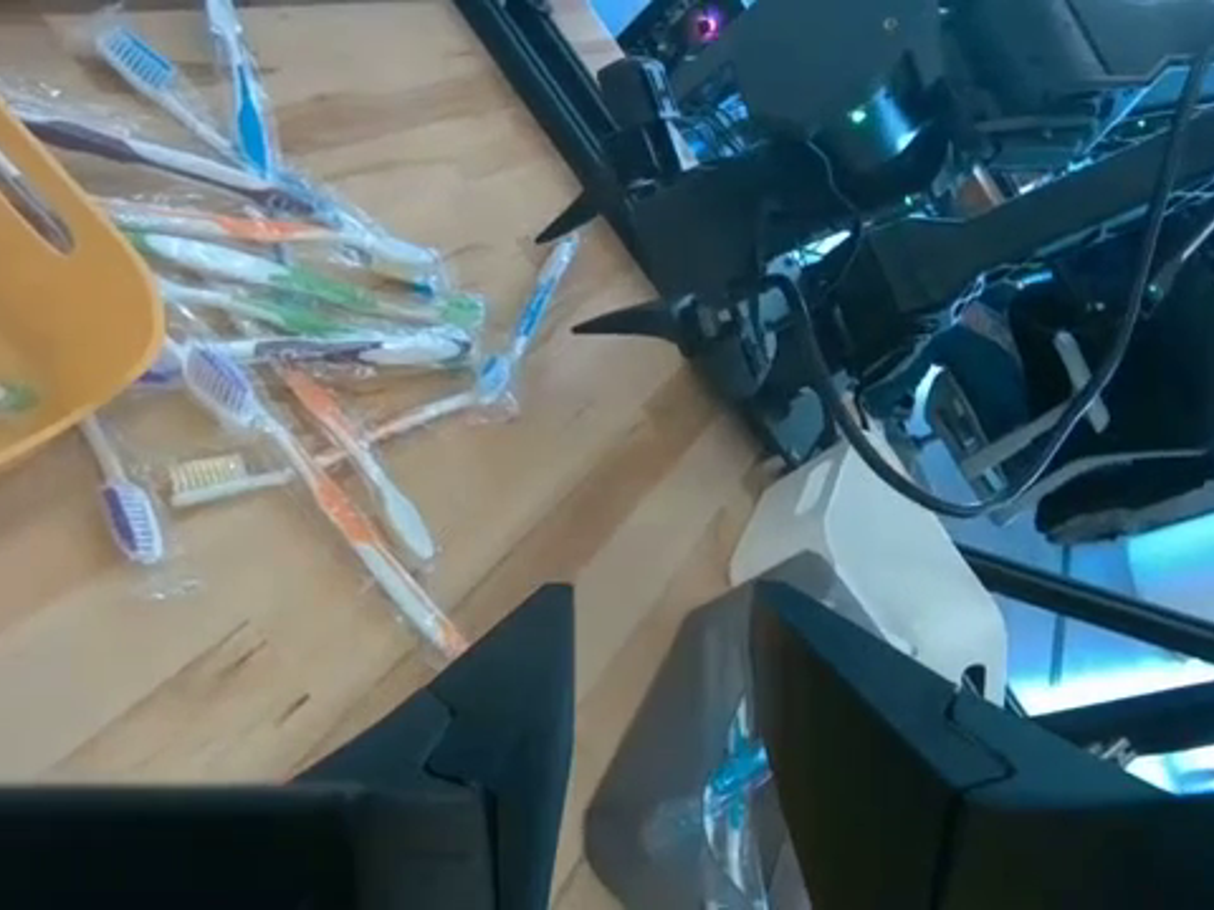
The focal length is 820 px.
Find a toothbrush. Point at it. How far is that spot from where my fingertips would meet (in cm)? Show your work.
Where the fingertips would meet: pixel (678, 606), depth ≈ 11.0 cm
Toothbrush: pixel (403, 519), depth ≈ 37.0 cm
Ahead = object depth - fingertip depth = 37.0 - 11.0 = 26.0 cm
Right of the fingertips ≈ -10.0 cm
Down from the fingertips ≈ 0.7 cm
Total distance = √(ahead² + right² + down²) = √(26.0² + (-10.0)² + 0.7²) = 27.9 cm
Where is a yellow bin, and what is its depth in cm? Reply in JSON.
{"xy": [21, 304], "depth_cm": 27.0}
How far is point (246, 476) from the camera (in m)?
0.328
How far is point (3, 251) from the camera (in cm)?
26.1
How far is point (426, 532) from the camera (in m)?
0.378
